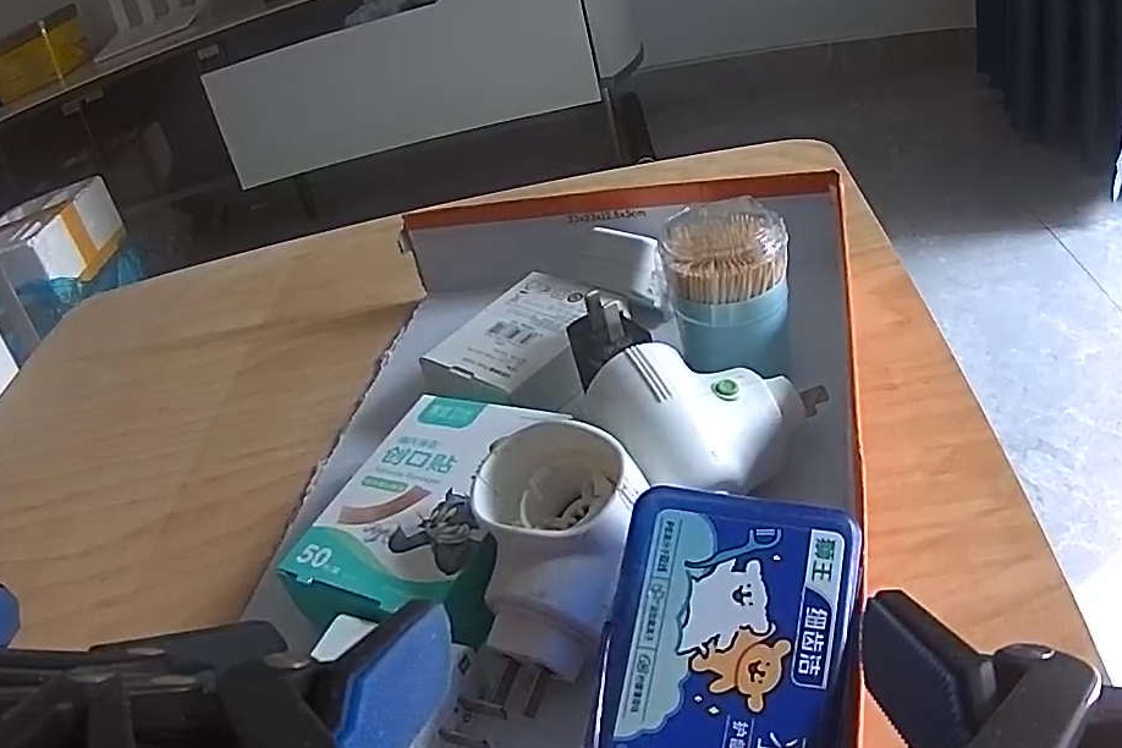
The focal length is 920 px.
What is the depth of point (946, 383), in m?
0.350
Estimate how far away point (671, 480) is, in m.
0.283
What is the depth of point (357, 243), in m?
0.566
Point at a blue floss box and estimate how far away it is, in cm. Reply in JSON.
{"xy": [720, 747], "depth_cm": 19.5}
